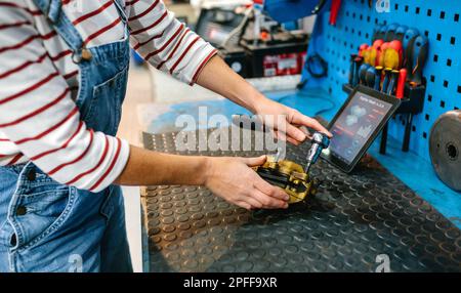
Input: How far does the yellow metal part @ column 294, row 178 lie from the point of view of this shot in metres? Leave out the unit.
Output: 1.37
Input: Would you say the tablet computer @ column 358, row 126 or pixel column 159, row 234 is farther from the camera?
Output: tablet computer @ column 358, row 126
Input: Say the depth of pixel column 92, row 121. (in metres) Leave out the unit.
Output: 1.23
